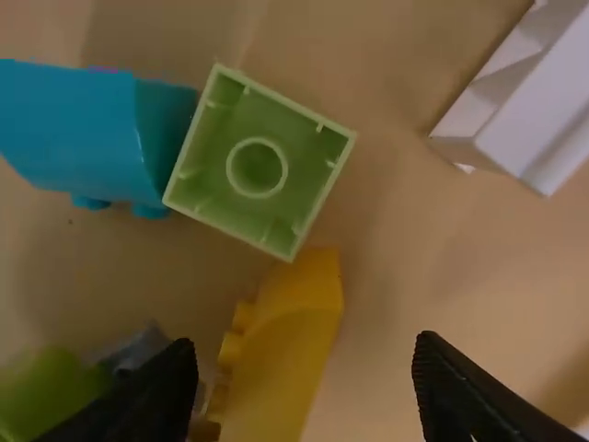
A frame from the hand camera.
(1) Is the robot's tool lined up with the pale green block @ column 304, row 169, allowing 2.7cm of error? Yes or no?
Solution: no
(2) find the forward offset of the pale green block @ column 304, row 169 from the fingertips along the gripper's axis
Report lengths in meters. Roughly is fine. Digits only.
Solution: 0.01
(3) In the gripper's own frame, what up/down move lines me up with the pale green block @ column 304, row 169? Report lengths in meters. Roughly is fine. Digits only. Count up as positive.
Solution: 0.05
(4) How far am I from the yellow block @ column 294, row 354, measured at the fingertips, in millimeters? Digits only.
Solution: 15
